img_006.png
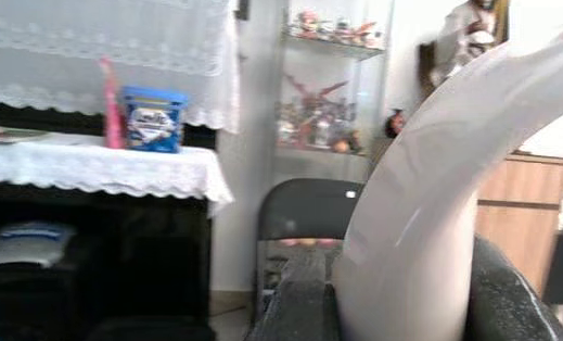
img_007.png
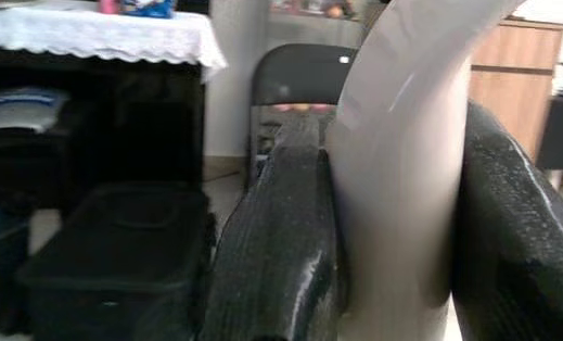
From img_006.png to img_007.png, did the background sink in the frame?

no

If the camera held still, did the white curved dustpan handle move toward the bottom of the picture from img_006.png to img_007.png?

no

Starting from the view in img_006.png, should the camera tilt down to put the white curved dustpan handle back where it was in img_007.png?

yes

